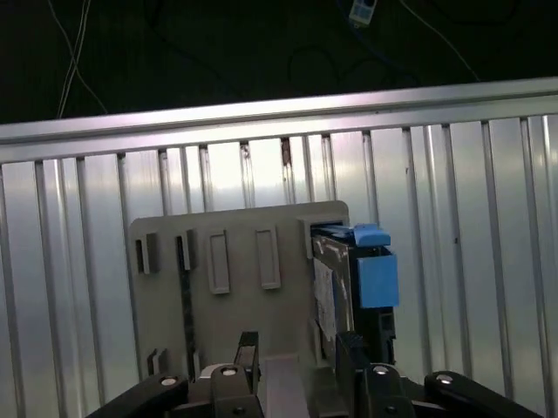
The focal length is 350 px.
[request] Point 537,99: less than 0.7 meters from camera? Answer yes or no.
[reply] yes
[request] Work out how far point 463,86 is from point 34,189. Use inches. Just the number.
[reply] 16.9
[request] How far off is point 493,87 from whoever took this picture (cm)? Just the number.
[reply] 33.6
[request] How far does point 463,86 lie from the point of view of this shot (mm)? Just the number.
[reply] 336
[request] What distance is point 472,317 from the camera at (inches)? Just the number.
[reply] 13.3
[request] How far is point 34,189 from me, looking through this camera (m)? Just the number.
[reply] 0.329
